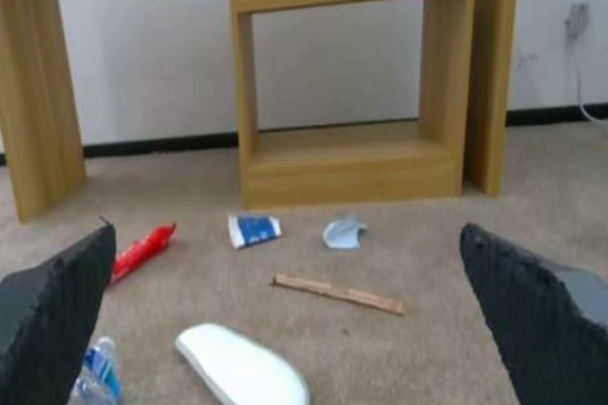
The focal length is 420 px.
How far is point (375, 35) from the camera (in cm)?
163.1
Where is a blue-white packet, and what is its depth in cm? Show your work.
Pixel: (247, 230)
Edge pixels: (228, 231), (280, 231)
Apparent size = 280 - 228 = 52 px
Real size: about 12.5 cm
Distance from the camera = focal length * real size / apparent size = 420 * 12.5 / 52 = 101.0 cm
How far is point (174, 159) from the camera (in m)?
1.727
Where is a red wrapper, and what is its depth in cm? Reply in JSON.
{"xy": [142, 249], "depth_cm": 95.6}
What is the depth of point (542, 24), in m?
1.582
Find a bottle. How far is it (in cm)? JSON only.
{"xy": [95, 396], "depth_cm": 56.2}
